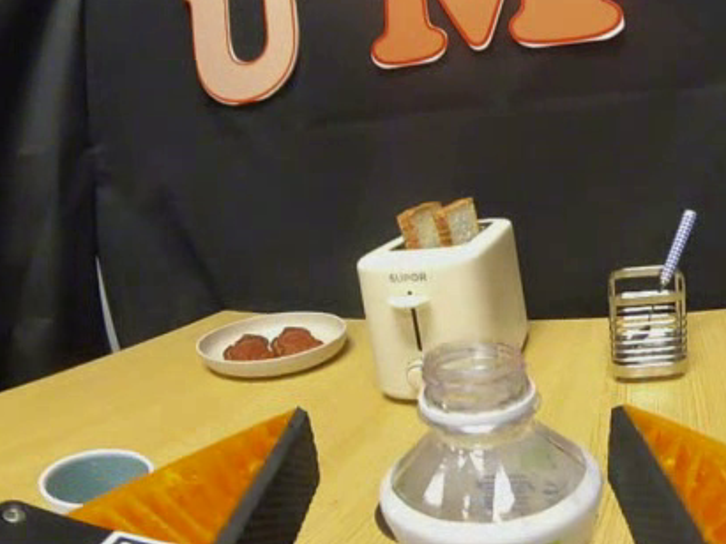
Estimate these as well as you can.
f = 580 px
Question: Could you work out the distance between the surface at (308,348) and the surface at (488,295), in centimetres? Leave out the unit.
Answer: 21.9

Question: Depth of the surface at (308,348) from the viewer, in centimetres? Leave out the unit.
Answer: 62.1

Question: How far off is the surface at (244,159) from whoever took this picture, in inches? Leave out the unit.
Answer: 34.2

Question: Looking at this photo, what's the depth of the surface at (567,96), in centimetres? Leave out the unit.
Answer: 59.3

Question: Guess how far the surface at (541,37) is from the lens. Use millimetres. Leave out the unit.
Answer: 583

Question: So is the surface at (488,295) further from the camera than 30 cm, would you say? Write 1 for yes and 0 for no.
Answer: 1

